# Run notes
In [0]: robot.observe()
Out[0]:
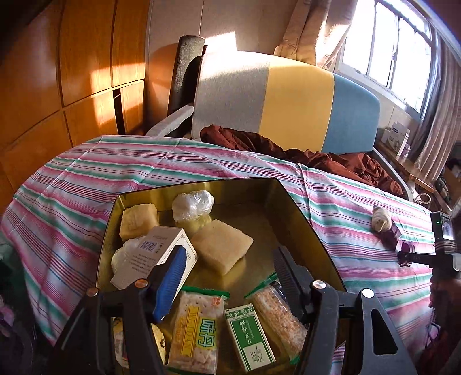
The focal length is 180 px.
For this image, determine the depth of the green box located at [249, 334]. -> 0.136 m.
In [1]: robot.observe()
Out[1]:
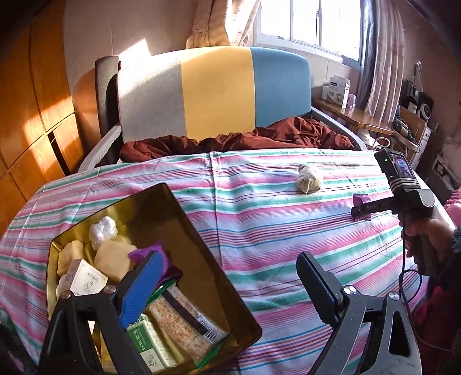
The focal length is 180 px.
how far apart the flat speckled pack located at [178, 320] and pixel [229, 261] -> 0.109 m.
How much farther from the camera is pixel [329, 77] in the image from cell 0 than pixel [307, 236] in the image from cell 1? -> 0.408 m.
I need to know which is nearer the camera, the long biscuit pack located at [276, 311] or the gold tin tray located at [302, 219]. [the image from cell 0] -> The long biscuit pack.
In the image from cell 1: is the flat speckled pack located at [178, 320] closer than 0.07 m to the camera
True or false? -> False.
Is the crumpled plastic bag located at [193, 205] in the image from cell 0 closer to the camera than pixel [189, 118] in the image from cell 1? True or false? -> True.
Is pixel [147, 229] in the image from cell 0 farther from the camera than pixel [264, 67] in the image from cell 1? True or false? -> False.
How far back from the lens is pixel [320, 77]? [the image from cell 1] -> 1.021 m.
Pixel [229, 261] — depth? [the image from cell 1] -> 0.240 m.
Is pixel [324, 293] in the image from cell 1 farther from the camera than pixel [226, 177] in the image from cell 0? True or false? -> False.
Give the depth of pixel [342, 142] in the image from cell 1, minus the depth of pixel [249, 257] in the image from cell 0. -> 0.383 m.
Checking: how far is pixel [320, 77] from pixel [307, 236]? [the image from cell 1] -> 1.429 m.
